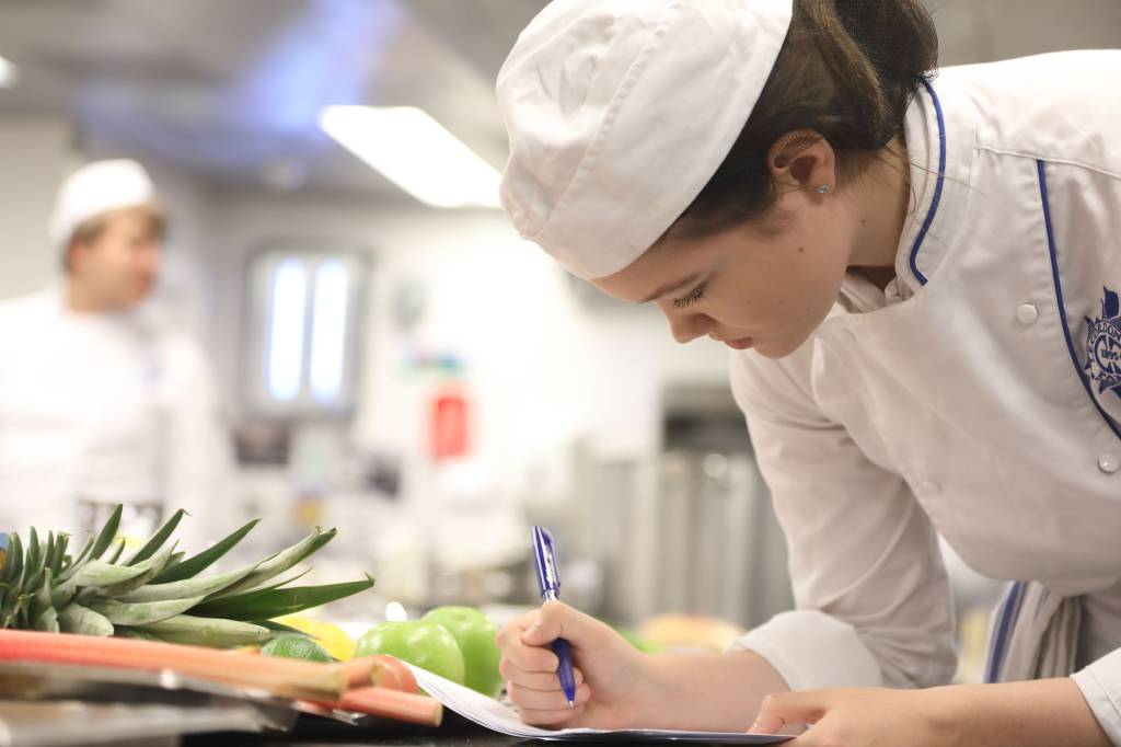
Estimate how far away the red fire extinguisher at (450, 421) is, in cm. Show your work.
Edges: (449, 390), (449, 460)
Physical size ≈ 38.9 cm
Size in pixels = 460 − 390 = 70 px
Focal length ≈ 1200 px
Depth = focal length × physical size / size in pixels = 1200 × 38.9 / 70 = 666.9 cm
